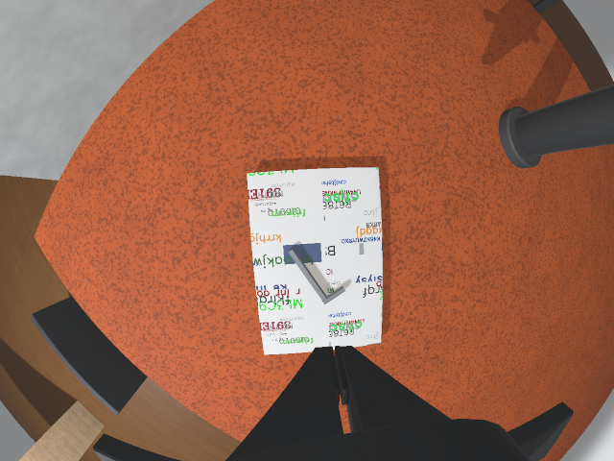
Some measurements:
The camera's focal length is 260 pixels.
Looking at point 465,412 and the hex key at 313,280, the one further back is point 465,412.
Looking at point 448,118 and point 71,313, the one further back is point 71,313.
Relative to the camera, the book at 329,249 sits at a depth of 259 mm.
